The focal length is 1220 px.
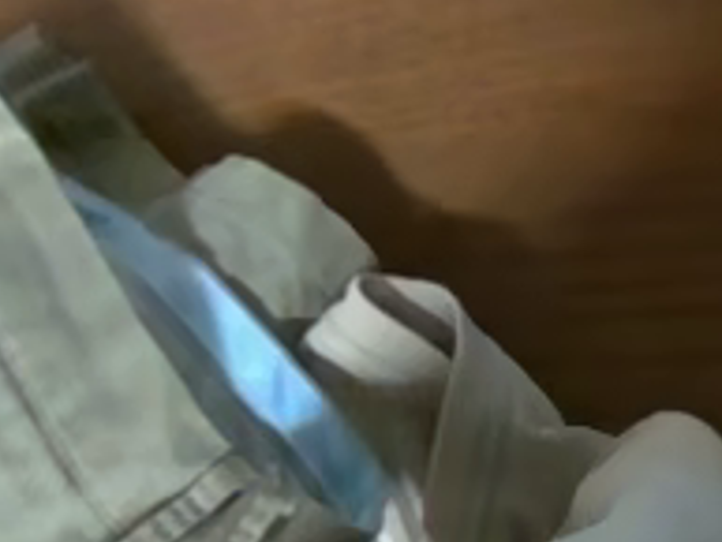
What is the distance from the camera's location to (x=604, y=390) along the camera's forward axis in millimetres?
380

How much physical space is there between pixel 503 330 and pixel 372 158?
0.076m

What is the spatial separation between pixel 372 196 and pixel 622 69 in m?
0.094

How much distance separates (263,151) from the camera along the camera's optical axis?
17.15 inches

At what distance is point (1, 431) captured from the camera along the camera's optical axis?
1.071ft

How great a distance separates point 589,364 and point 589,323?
0.044 ft

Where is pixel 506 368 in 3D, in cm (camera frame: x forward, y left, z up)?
(36.1, -4.4, -2.9)

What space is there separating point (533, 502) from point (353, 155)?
14.0cm

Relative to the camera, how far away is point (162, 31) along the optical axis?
457 mm

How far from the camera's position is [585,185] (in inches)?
15.51

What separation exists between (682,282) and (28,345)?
0.633ft

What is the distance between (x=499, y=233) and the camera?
15.80 inches

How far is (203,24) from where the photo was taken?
0.452 meters

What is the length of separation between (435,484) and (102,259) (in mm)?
107

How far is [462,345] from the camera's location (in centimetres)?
34.8

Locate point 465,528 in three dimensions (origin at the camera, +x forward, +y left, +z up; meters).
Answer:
(0.336, -0.030, -0.072)

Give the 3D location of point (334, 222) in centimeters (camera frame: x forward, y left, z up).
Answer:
(36.5, 0.6, 1.4)

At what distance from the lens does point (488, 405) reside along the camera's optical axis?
347mm
